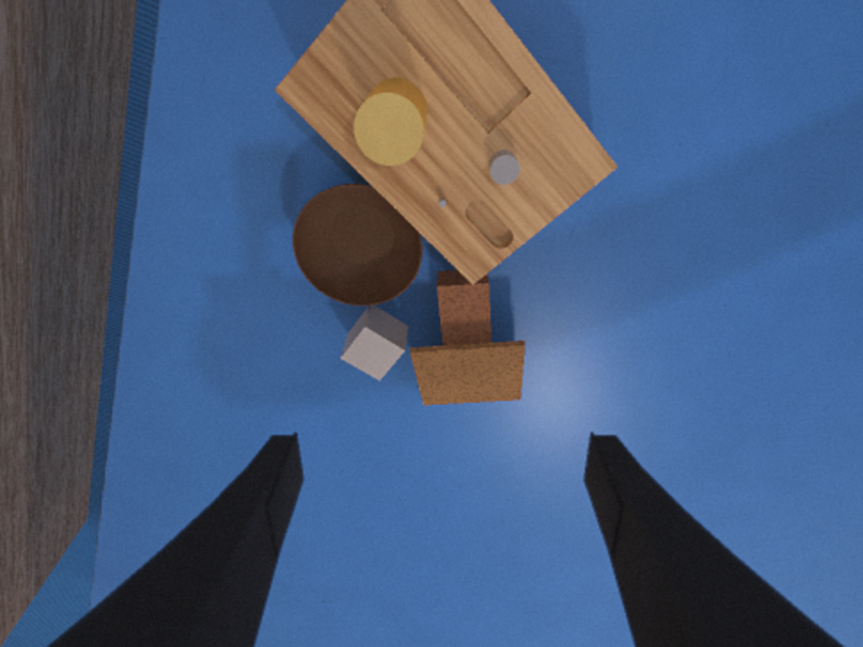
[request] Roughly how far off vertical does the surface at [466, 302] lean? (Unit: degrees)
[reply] 90
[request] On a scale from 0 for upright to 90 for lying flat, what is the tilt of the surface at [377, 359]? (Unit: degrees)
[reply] 90
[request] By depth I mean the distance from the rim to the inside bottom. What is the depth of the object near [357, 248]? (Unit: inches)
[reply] 1.1
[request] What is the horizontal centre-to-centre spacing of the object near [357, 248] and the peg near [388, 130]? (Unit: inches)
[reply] 4.5
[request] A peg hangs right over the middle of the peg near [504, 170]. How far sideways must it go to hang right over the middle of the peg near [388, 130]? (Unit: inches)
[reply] 2.9
